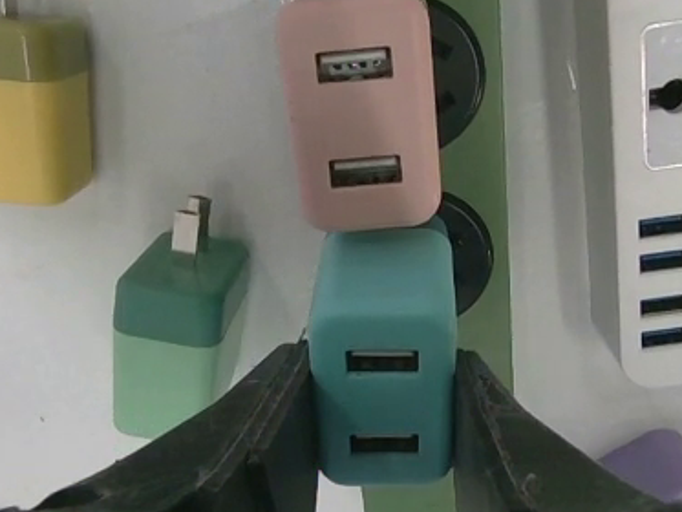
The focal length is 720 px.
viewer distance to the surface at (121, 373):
7 inches
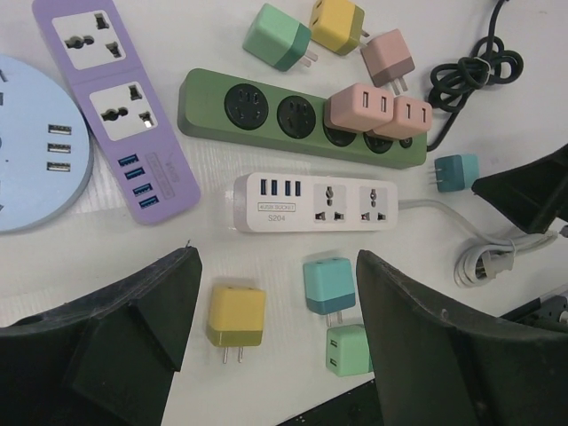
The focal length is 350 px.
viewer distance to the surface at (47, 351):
2 inches
